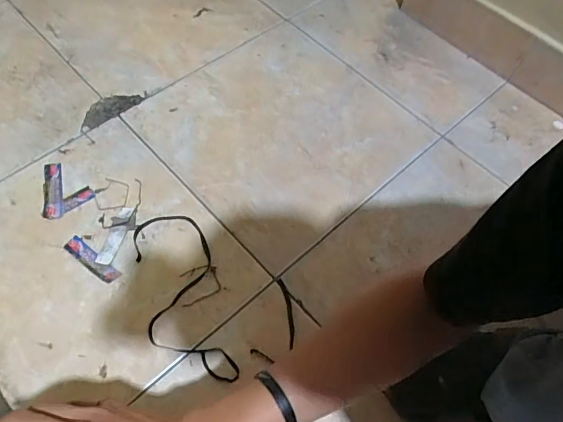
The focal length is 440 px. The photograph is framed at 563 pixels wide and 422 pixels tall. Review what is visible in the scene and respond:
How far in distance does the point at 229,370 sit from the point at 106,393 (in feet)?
0.498

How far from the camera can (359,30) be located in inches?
35.50

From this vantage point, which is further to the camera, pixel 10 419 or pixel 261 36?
pixel 261 36

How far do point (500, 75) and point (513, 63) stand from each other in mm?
30

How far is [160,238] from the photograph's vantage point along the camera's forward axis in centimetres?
63.9

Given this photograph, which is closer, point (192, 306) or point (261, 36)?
point (192, 306)

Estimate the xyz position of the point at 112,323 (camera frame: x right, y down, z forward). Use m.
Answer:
(-0.222, 0.147, 0.576)

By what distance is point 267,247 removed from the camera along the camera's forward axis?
2.112 ft

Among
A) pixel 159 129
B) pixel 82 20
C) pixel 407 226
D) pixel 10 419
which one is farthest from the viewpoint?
pixel 82 20

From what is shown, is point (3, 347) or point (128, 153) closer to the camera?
point (3, 347)

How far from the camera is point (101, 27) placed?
847 mm

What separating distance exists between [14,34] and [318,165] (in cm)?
63.1

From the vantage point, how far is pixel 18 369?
1.784ft

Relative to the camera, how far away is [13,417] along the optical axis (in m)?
0.309

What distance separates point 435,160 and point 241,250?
1.202 feet

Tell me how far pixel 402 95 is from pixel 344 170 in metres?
0.216

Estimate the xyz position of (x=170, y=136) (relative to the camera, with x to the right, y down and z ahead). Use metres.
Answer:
(-0.185, -0.124, 0.730)

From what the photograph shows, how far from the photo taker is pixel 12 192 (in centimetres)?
66.3

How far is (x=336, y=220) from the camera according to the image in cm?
67.6

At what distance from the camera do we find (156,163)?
70.6 cm

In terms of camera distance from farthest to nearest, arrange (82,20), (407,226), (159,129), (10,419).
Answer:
(82,20), (159,129), (407,226), (10,419)

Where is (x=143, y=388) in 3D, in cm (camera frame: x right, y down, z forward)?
(-17.2, 22.1, 54.5)

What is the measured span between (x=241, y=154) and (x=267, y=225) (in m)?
0.138
